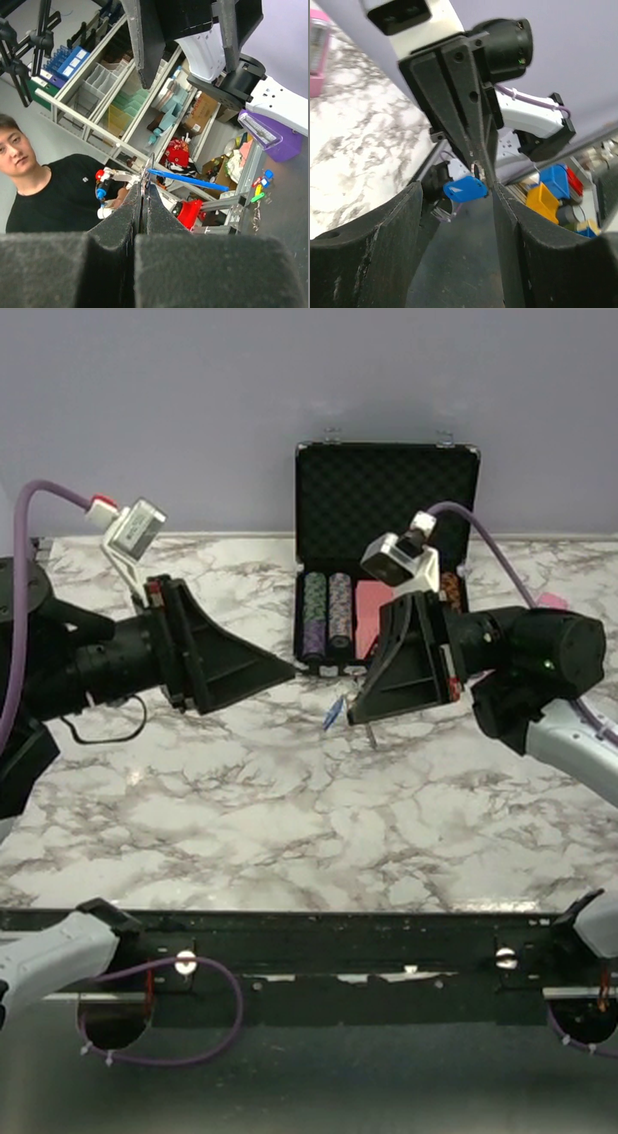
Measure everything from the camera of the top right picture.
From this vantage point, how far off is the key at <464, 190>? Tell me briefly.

About 0.199 m from the camera.

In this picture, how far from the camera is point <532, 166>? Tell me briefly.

Approximately 0.915 m.

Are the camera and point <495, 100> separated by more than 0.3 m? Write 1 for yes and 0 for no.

0

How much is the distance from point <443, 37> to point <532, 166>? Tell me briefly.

Somewhere around 0.771 m.

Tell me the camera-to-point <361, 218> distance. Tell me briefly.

Its depth is about 0.092 m.

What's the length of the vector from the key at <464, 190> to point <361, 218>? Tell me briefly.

About 0.114 m apart.

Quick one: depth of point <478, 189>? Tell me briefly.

The camera is 0.194 m from point <478, 189>.

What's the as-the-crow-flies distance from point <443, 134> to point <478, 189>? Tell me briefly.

Approximately 0.090 m.

